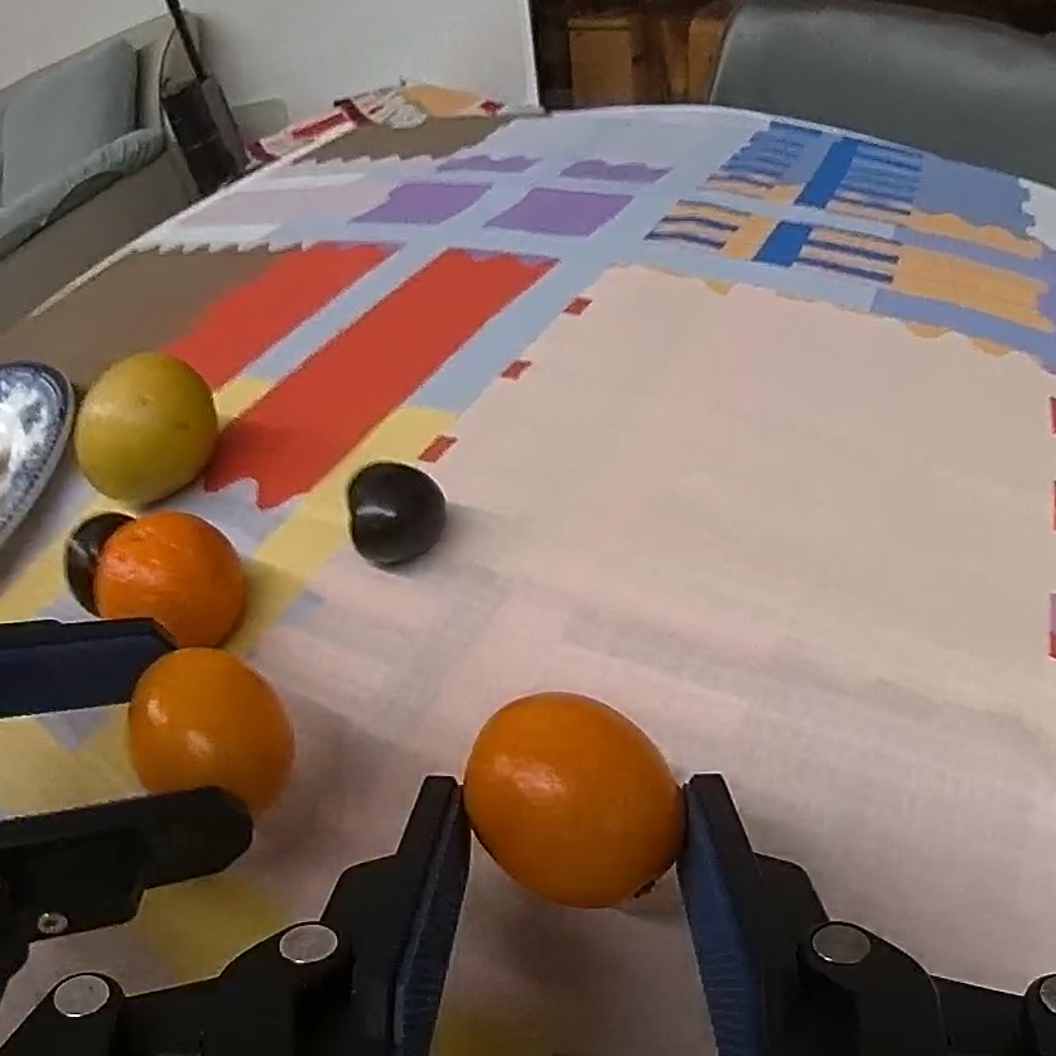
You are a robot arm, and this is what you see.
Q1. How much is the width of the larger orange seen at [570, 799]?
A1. 0.03 metres

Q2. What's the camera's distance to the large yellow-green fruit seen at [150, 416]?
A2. 0.21 metres

